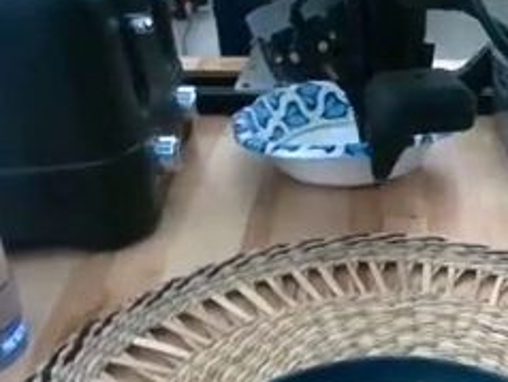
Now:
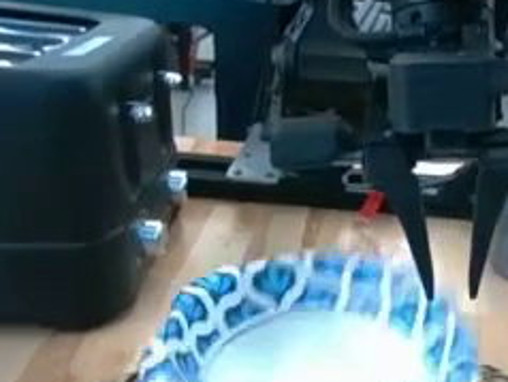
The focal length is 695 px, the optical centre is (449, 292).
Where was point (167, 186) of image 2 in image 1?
[177, 103]
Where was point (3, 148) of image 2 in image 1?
[10, 69]
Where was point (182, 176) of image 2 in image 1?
[191, 91]
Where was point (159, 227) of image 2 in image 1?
[173, 142]
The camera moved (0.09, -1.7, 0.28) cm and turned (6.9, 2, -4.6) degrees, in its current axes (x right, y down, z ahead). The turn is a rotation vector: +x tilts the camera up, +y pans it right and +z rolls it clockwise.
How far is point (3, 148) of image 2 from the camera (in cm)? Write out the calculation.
Match in image 1: (10, 69)
Lens distortion: too large to triangulate
Estimated depth ~ 39.1 cm
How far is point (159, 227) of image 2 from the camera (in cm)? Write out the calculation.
Match in image 1: (173, 142)
Lens distortion: small
Without the rotation = (173, 142) rotated by (-6.9, -2, 4.6) degrees = (160, 204)
Parallax in y = 204 - 227 = -23 px
Pixels from centre = 204 - 292 = -88 px
Depth = (focal length * move down - pixels from centre * move ahead) / parallax = (695 * (-1.7) - (-88) * 0.28) / (-23) = (-1181.5 - (-24.64)) / (-23) = -1156.86 / (-23) = 50.3 cm
